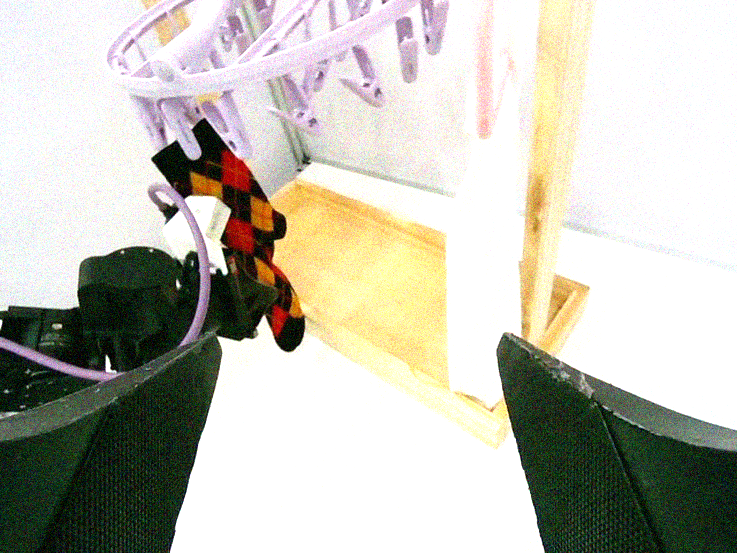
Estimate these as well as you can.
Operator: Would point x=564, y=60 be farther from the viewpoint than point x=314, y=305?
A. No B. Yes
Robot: A
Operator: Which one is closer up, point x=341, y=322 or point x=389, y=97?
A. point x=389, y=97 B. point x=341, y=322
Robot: B
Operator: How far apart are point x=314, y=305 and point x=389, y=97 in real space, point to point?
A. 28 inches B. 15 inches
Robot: B
